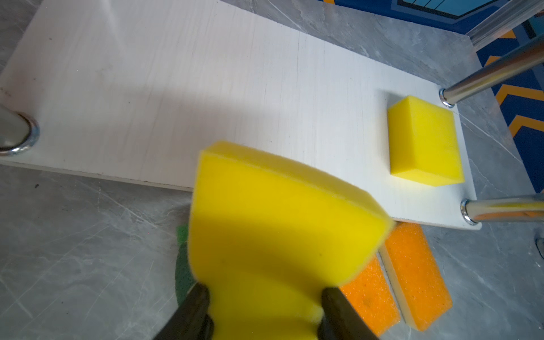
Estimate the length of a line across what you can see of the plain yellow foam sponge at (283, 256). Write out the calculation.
Real span ≈ 6.6 cm
Endpoints: (189, 233), (355, 275)
Span in the image = √((355 − 189)² + (275 − 233)²) = 171 px
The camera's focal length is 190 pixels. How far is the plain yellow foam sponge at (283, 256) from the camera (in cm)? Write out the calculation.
Depth = focal length × real span / span in the image = 190 × 6.6 / 171 = 7.3 cm
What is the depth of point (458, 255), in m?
0.308
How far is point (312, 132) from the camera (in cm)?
20.4
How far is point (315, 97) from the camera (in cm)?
21.7
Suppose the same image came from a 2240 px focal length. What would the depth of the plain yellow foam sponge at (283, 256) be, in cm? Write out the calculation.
Depth = focal length × real span / span in the image = 2240 × 6.6 / 171 = 86.5 cm
